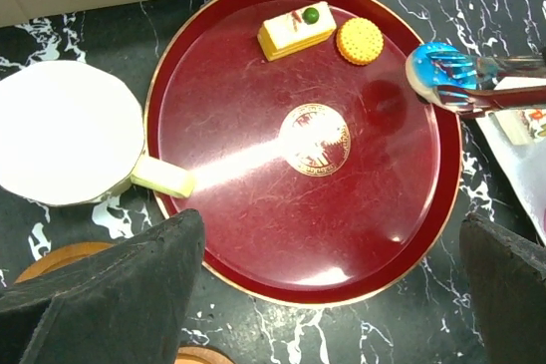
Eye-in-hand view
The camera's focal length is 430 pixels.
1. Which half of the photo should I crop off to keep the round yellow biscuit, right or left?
left
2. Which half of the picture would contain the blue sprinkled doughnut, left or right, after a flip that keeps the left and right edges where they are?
right
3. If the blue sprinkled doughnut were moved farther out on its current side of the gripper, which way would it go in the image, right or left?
right
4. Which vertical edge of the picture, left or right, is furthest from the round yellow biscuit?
left
